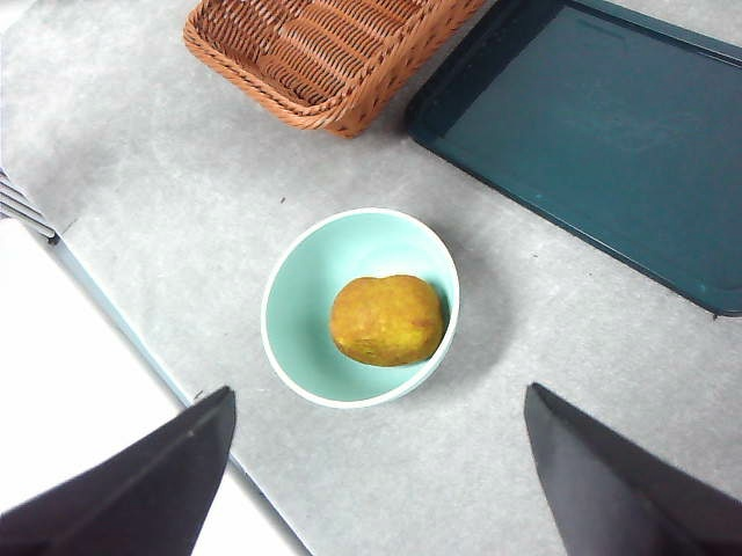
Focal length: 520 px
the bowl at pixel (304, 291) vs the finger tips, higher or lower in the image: Higher
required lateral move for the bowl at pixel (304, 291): Left
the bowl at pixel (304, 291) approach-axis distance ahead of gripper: 0.21 metres
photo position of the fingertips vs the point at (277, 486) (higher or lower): Higher
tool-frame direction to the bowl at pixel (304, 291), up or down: Down
